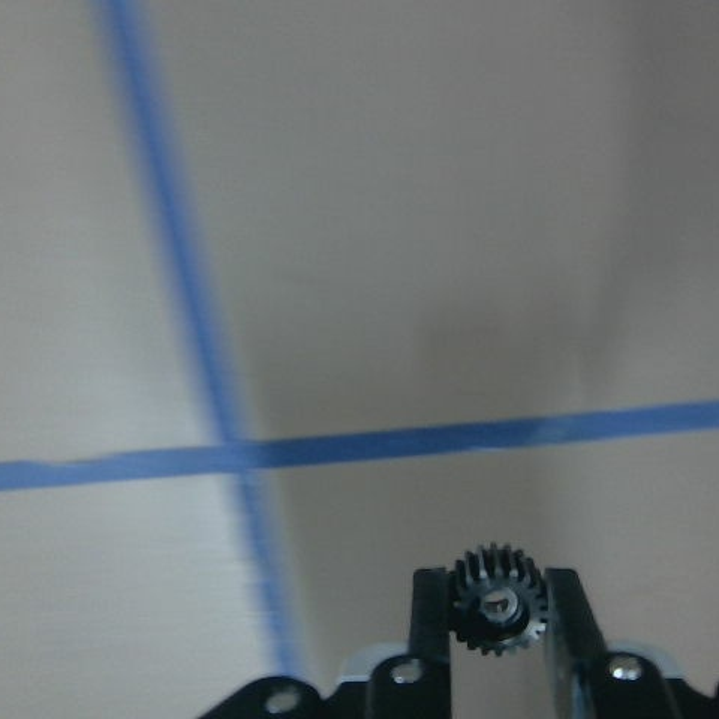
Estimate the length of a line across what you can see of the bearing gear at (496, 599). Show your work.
Actual span ≈ 2.0 cm
Edge pixels: (451, 599), (545, 599)
Span in the image = 545 - 451 = 94 px
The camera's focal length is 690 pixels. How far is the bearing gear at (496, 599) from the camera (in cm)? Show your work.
Depth = focal length × actual span / span in the image = 690 × 2.0 / 94 = 14.7 cm
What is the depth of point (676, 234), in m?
0.216
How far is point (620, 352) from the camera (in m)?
0.226
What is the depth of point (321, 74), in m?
0.202
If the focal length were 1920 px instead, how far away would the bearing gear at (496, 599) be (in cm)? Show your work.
Depth = focal length × actual span / span in the image = 1920 × 2.0 / 94 = 40.9 cm
